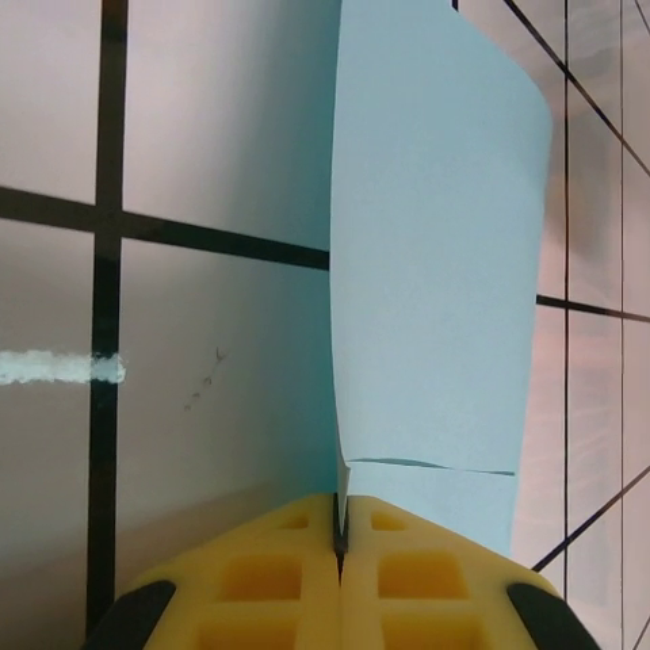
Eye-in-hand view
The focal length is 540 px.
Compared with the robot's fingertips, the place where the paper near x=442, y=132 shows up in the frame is higher.
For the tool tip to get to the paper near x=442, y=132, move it 25mm to the right, 57mm up and 72mm forward.
